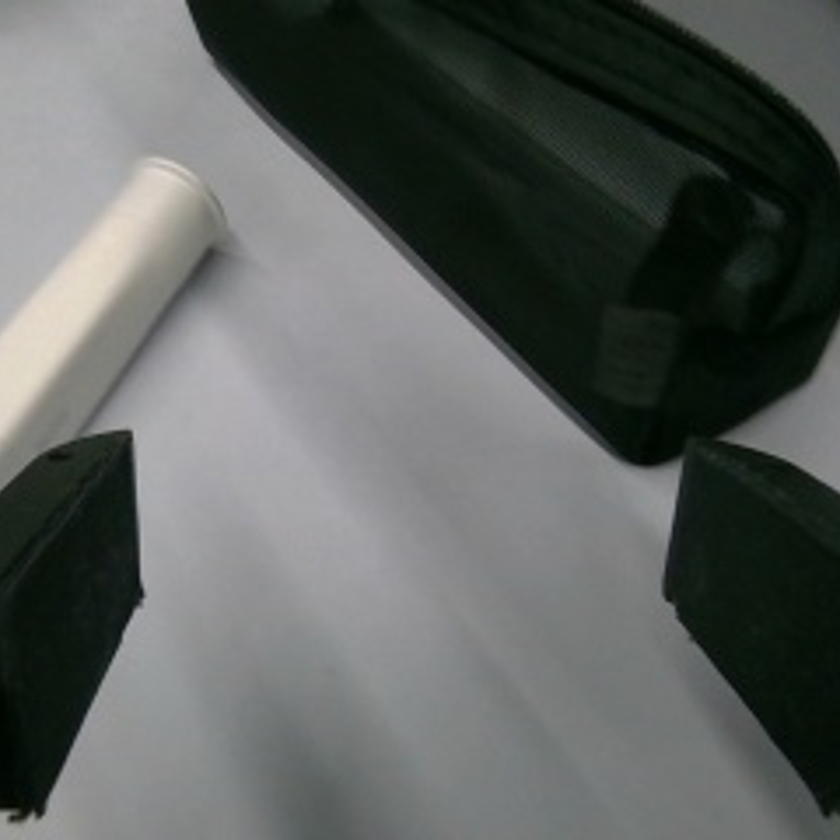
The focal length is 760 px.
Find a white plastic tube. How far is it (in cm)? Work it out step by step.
Position in the image: (26, 393)
Endpoints: (25, 301), (117, 377)
Size in the image = √((117 - 25)² + (377 - 301)²) = 119 px
Actual size ≈ 2.5 cm
Distance from the camera = focal length × actual size / size in the image = 760 × 2.5 / 119 = 16.0 cm
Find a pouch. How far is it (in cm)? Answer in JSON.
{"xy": [600, 176], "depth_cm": 19.9}
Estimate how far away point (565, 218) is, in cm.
19.1
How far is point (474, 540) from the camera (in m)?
0.15
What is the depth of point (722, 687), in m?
0.13
